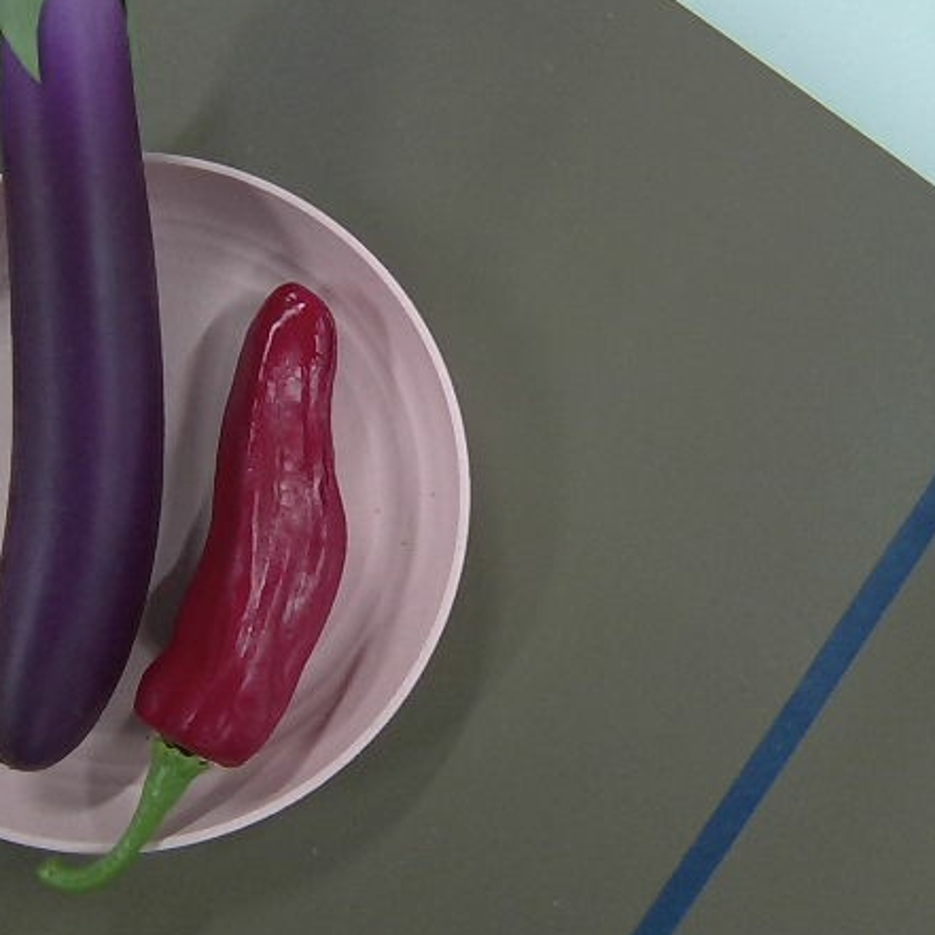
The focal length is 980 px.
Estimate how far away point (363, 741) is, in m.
0.274
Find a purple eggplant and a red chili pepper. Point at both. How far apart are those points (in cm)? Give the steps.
Purple eggplant: pixel (83, 509), depth ≈ 26.0 cm
Red chili pepper: pixel (215, 692), depth ≈ 26.2 cm
Gap in the image plane ≈ 6.0 cm
Depth gap = 26.2 - 26.0 = 0.2 cm
Straight-line distance = √(gap in the image plane² + depth gap²) = √(6.0² + 0.2²) = 6.0 cm
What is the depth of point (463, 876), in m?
0.299
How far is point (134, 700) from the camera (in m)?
0.294
